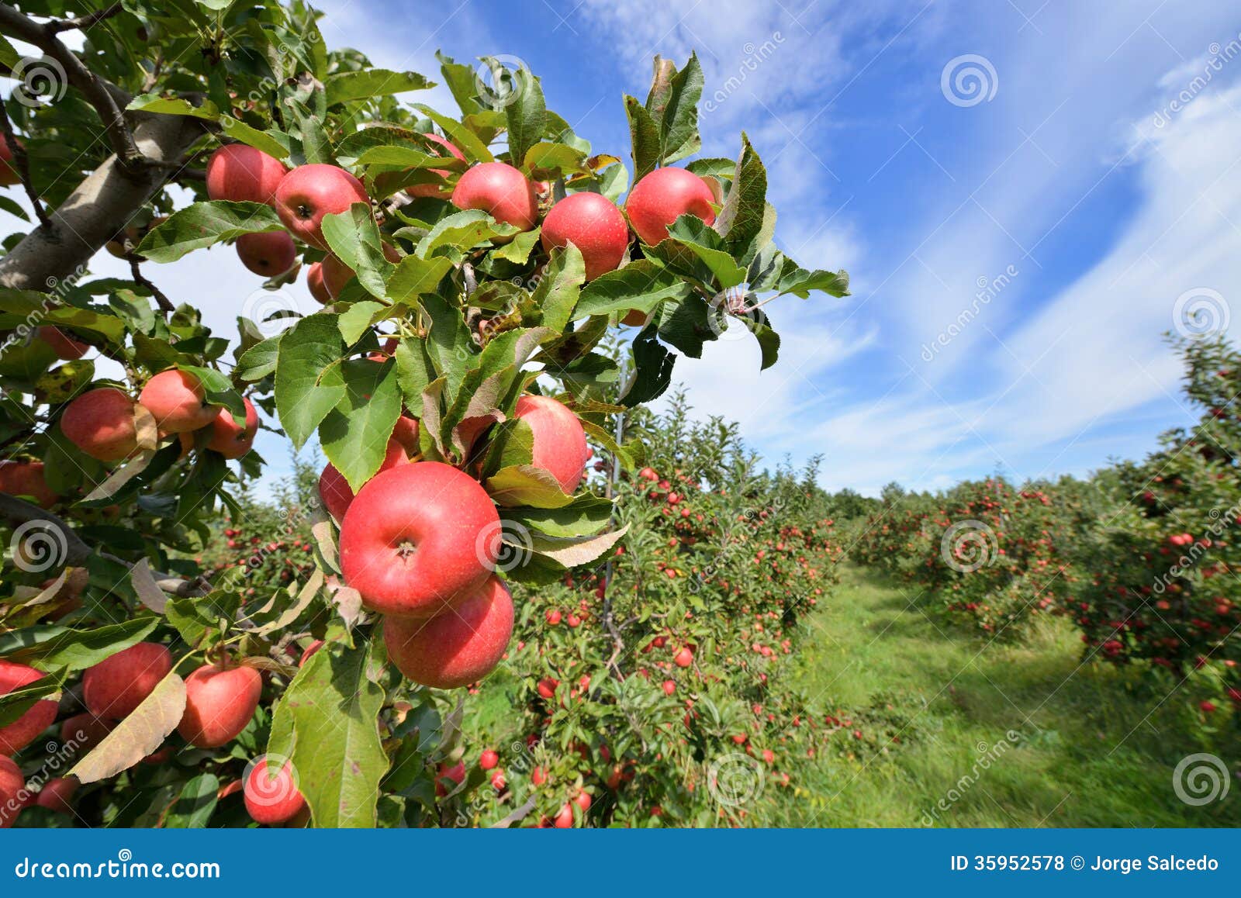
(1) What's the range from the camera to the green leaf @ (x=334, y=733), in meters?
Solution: 0.313 m.
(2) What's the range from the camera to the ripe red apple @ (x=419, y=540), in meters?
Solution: 0.294 m.
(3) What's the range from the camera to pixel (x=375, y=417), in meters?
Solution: 0.328 m.
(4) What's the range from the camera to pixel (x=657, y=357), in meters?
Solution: 0.442 m.
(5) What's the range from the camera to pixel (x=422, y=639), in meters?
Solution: 0.323 m.
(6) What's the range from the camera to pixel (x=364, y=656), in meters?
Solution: 0.339 m.
